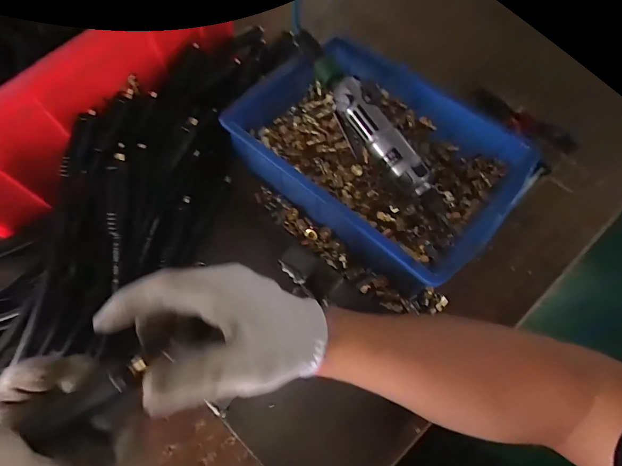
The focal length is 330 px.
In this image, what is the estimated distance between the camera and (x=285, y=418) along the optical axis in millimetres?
301

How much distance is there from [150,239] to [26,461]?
0.198 metres

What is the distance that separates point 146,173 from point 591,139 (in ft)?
1.632

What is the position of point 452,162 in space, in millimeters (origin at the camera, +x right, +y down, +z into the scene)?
(171, -85, 403)

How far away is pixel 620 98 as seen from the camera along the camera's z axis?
0.992ft

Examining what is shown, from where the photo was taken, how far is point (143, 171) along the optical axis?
34.3 cm

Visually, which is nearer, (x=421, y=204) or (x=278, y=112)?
(x=421, y=204)

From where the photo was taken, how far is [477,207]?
34.4cm

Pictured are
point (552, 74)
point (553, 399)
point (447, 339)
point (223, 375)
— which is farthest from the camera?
point (552, 74)

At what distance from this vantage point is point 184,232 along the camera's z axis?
358 millimetres

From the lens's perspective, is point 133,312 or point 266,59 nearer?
point 133,312

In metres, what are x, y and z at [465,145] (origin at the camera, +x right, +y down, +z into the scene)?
(0.185, -0.105, 0.397)

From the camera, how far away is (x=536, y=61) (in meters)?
0.485

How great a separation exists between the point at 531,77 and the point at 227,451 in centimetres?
62.2

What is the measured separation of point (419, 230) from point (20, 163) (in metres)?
0.417

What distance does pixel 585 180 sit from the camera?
44.4cm

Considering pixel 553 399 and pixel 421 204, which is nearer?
pixel 553 399

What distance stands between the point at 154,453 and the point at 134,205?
232 mm

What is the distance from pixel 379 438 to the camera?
1.006ft

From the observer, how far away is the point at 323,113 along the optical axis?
411 mm

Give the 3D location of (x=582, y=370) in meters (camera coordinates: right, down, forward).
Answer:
(0.204, 0.104, 0.250)

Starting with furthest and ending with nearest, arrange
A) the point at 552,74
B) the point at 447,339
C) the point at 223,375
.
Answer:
the point at 552,74, the point at 447,339, the point at 223,375

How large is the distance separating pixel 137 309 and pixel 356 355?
170 mm
